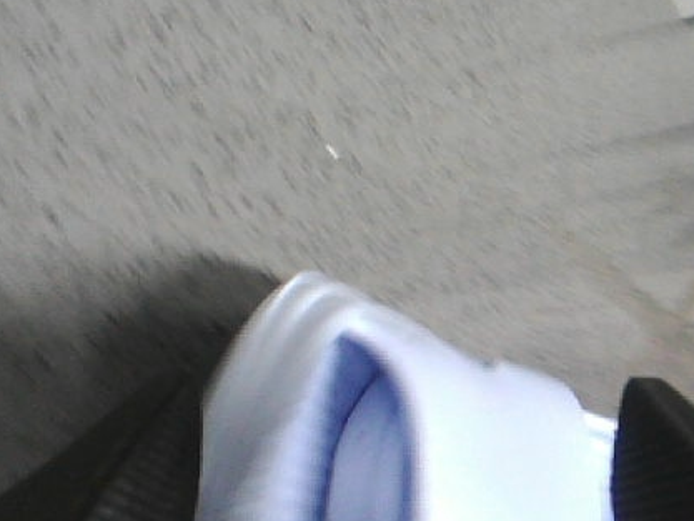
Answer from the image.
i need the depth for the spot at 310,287 7.1 inches
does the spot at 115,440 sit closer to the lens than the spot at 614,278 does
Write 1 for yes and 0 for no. 1
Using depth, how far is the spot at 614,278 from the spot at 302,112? 10.2 inches
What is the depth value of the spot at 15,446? 6.6 inches
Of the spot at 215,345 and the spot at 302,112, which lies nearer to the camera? the spot at 215,345
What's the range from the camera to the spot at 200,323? 8.1 inches
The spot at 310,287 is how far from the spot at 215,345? 1.6 inches
